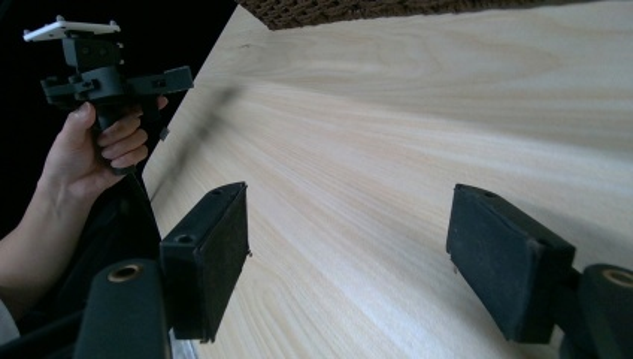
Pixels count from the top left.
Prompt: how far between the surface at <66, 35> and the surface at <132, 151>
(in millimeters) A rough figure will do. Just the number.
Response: 143

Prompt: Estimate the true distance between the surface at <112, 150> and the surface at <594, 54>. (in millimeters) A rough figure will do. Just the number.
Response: 433

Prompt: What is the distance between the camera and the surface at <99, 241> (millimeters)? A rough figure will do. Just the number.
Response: 461

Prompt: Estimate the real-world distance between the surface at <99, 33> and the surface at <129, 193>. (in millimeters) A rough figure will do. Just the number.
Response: 219

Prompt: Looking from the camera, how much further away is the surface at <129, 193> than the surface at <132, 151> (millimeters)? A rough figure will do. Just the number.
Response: 86

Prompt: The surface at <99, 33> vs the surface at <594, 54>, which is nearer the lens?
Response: surface at <594, 54>

